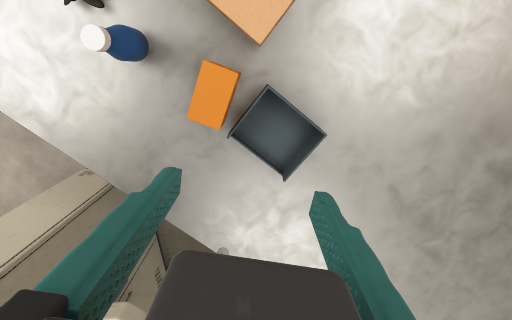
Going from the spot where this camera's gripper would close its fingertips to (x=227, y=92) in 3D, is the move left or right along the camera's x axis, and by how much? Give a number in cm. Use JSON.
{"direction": "left", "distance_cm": 4.1}

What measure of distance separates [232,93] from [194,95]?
62 mm

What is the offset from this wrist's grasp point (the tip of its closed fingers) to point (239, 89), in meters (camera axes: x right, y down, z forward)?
(-0.026, -0.153, 0.348)

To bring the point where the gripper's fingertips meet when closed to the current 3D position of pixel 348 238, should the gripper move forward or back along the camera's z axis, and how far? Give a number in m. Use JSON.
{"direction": "back", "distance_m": 0.047}

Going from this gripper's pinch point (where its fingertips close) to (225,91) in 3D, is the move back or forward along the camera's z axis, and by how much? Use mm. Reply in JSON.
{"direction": "forward", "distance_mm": 276}

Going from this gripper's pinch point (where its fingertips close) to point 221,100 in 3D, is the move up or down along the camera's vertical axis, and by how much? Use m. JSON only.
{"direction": "up", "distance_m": 0.118}

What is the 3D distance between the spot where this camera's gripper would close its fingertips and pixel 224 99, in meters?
0.308

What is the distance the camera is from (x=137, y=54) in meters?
0.456

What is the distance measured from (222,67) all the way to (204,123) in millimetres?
96

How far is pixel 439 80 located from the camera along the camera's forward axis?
19.94 inches

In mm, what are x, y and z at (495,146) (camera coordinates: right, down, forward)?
(481, -27, 546)

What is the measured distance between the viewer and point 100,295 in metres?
0.079

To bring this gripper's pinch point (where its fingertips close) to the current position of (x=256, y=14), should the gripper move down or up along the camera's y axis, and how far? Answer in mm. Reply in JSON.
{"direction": "up", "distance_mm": 247}

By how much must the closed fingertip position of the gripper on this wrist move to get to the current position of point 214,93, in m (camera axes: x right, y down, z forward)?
(-0.062, -0.128, 0.277)

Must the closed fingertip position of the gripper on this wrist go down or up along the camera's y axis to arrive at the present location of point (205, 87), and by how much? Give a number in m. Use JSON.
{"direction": "up", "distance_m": 0.138}

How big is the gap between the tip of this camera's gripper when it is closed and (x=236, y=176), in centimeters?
40.6

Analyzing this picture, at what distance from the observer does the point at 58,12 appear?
47.6cm

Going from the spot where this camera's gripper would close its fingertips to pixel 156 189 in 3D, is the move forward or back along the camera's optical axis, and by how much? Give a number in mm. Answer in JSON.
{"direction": "back", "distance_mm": 36}

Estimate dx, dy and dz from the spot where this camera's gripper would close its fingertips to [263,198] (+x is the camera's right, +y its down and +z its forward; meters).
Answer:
(0.022, 0.064, 0.420)

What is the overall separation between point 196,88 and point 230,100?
0.196ft
